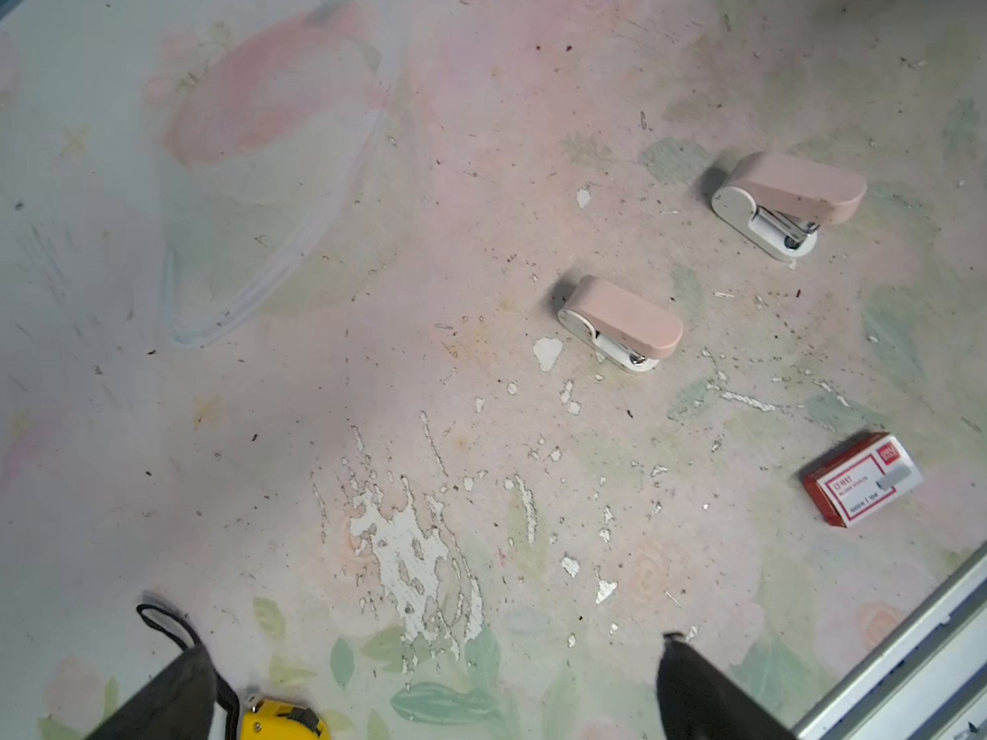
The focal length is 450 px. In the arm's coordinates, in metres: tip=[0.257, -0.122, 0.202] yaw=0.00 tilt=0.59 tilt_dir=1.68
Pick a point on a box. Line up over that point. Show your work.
Box: pixel (870, 476)
Spot straight below the gripper: (449, 529)
Offset right in the picture ≈ 0.243 m
Offset up in the picture ≈ 0.033 m
Picture right, in the arm's axes = (cos(yaw), sin(yaw)) = (cos(0.00), sin(0.00)) = (1.000, 0.000)
Picture up, in the arm's axes = (-sin(yaw), cos(yaw)) = (0.000, 1.000)
Move = offset right · picture right + offset up · picture up = 0.243 · (1.000, 0.000) + 0.033 · (0.000, 1.000) = (0.243, 0.033) m
New position = tip + move = (0.257, -0.122) + (0.243, 0.033) = (0.500, -0.089) m
Distance to move = √(0.243² + 0.033²) = 0.245 m
Lined up to begin with (within 0.02 m)? 0.245 ≥ 0.02, so no
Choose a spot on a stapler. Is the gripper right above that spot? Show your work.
Stapler: pixel (784, 195)
Spot straight below the gripper: (449, 529)
Offset right in the picture ≈ 0.190 m
Offset up in the picture ≈ 0.179 m
Picture right, in the arm's axes = (cos(yaw), sin(yaw)) = (cos(0.00), sin(0.00)) = (1.000, 0.000)
Picture up, in the arm's axes = (-sin(yaw), cos(yaw)) = (0.000, 1.000)
Move = offset right · picture right + offset up · picture up = 0.190 · (1.000, 0.000) + 0.179 · (0.000, 1.000) = (0.190, 0.179) m
New position = tip + move = (0.257, -0.122) + (0.190, 0.179) = (0.447, 0.057) m
Distance to move = √(0.190² + 0.179²) = 0.261 m
Lined up (within 0.02 m)? 0.261 ≥ 0.02, so no
